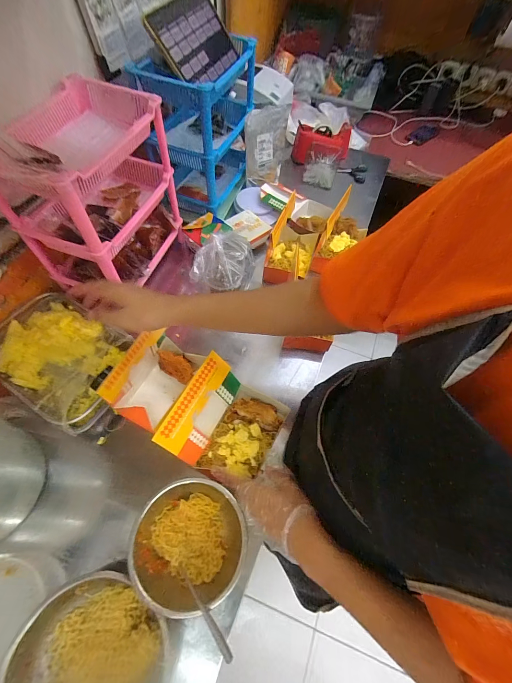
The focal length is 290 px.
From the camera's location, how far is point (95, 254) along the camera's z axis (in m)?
0.546

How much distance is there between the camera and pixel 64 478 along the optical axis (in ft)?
2.137

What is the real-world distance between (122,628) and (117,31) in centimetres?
110.6

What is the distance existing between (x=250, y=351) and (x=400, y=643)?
51.2 centimetres

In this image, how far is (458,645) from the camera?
22.2 cm

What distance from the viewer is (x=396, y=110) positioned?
1.315m

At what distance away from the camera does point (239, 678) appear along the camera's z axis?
39.98 inches

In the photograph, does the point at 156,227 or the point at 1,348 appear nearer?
the point at 1,348

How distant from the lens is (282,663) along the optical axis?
1.049 m

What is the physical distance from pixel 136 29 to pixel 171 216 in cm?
37.9

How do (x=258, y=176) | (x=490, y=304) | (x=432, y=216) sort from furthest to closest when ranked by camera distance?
(x=258, y=176) → (x=432, y=216) → (x=490, y=304)

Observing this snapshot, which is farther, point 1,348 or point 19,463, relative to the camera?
point 1,348

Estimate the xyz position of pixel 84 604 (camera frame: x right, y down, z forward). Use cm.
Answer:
(-26.1, 40.0, 44.7)

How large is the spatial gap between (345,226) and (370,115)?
887 mm

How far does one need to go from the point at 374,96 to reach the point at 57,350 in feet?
5.256

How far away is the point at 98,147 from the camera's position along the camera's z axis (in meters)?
0.578

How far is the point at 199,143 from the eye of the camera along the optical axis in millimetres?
864

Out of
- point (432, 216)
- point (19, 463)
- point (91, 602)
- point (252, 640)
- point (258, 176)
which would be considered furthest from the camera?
point (252, 640)

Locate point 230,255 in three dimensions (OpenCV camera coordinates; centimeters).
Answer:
(-6.0, -19.9, 68.3)

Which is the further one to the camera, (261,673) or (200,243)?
(261,673)

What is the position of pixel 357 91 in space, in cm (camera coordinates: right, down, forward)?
(43.9, -108.3, 127.3)

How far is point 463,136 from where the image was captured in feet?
4.267

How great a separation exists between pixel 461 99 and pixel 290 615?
2290mm
